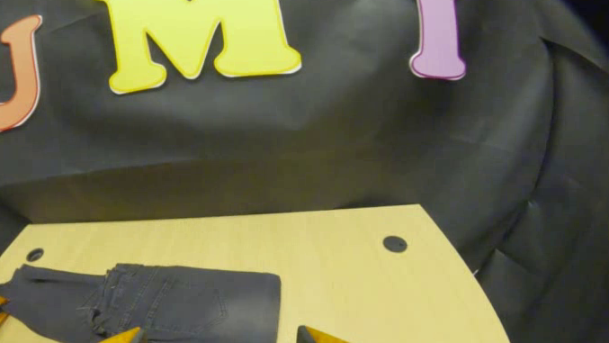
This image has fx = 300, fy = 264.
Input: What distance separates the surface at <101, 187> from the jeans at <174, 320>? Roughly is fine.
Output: Approx. 0.40 meters
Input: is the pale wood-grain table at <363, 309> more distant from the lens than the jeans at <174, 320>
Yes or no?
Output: Yes
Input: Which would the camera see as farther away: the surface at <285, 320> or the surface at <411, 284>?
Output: The surface at <411, 284>
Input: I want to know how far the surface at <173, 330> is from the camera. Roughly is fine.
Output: Approx. 0.34 meters
